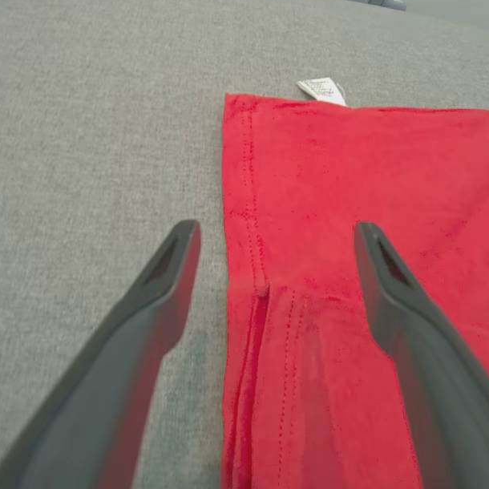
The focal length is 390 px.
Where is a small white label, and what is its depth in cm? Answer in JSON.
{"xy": [320, 88], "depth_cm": 26.3}
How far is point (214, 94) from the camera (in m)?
0.25
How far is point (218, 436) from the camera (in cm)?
15.6
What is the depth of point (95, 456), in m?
0.06
